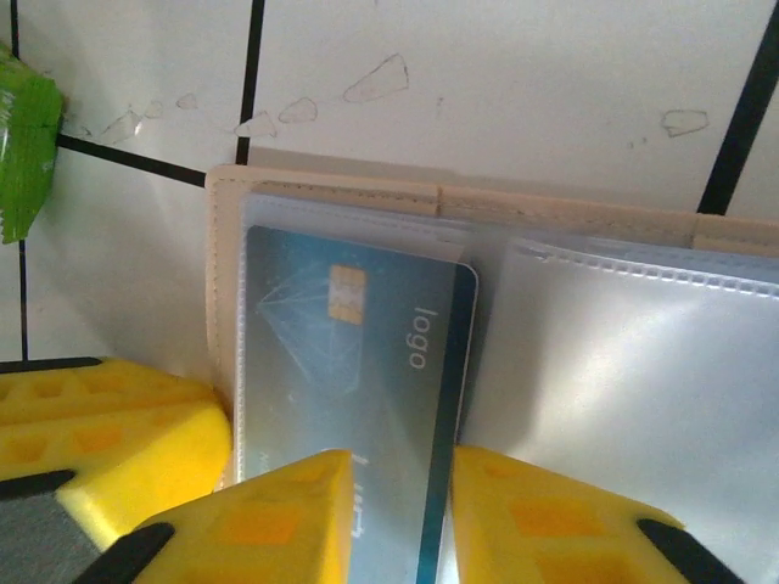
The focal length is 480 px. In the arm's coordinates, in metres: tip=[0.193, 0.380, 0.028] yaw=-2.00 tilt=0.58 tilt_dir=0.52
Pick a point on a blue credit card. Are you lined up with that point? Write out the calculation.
Blue credit card: at (353, 353)
Spot straight below the gripper: (414, 460)
Offset right in the picture ≈ -0.013 m
Offset up in the picture ≈ 0.021 m
Picture right, in the arm's axes = (cos(yaw), sin(yaw)) = (cos(-2.00), sin(-2.00)) = (-0.416, -0.909)
Picture up, in the arm's axes = (-sin(yaw), cos(yaw)) = (0.909, -0.416)
Move = offset right · picture right + offset up · picture up = -0.013 · (-0.416, -0.909) + 0.021 · (0.909, -0.416) = (0.024, 0.003) m
Goal = tip + move = (0.193, 0.380) + (0.024, 0.003) = (0.217, 0.383) m
Distance to move = √(0.024² + 0.003²) = 0.024 m
Lined up (within 0.02 m)? 0.024 ≥ 0.02, so no
